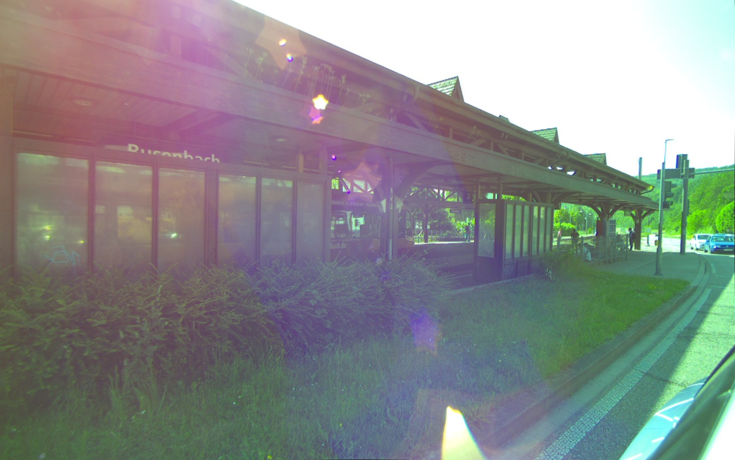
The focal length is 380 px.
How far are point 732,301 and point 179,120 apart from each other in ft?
36.6

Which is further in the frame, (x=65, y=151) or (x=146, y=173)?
(x=146, y=173)

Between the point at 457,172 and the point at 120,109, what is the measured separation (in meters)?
7.85

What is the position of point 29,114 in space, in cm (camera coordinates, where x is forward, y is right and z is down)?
(500, -439, -140)

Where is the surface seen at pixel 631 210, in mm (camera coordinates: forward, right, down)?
(26478, 18721, -998)

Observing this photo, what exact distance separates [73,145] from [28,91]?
0.91 meters

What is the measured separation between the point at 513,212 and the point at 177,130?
8.79 meters

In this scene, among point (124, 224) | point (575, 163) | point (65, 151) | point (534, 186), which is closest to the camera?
point (65, 151)

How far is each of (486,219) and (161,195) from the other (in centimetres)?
869

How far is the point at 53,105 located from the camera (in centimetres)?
452

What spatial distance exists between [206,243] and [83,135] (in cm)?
329

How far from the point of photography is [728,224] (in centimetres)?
7971

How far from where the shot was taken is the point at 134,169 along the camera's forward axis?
13.6ft

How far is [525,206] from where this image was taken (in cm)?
1127

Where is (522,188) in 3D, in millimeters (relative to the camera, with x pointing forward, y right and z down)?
(14442, 6072, -1355)

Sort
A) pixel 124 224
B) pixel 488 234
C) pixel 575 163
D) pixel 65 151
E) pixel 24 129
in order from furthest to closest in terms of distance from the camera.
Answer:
1. pixel 575 163
2. pixel 488 234
3. pixel 24 129
4. pixel 124 224
5. pixel 65 151

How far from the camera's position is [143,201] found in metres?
4.22

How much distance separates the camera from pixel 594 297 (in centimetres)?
735

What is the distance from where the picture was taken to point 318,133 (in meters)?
5.41

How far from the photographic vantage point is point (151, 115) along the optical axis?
194 inches

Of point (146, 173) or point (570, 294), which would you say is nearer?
point (146, 173)

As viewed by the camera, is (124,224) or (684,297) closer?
(124,224)

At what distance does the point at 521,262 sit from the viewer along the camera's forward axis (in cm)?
1132
